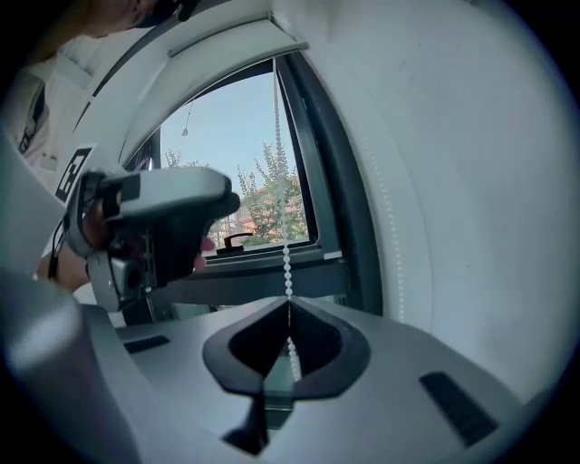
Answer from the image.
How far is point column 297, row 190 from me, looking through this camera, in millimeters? 460 millimeters
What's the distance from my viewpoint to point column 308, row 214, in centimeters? 45.8 centimeters
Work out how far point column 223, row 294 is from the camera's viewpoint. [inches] 10.3 inches
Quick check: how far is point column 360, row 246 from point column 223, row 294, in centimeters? 28.6 centimeters
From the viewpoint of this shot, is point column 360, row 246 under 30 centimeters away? yep
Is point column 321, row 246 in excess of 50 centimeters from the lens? nope
